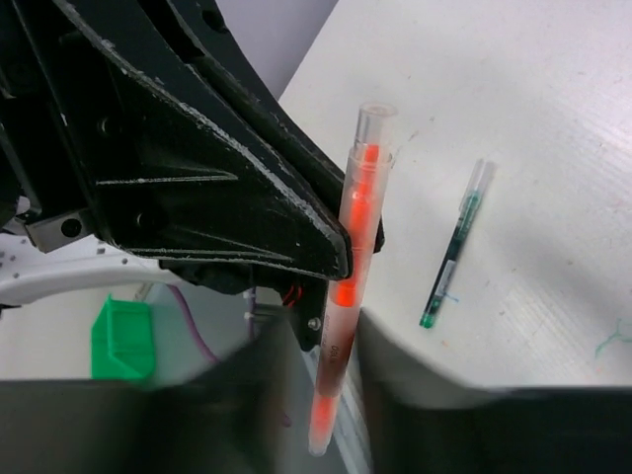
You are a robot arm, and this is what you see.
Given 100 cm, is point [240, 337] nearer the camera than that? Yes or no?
Yes.

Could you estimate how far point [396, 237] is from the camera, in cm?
36.1 cm.

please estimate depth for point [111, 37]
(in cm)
8.8 cm.

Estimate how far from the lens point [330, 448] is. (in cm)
37.1 cm.

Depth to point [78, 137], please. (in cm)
10.6 cm.

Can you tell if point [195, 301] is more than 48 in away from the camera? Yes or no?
No.

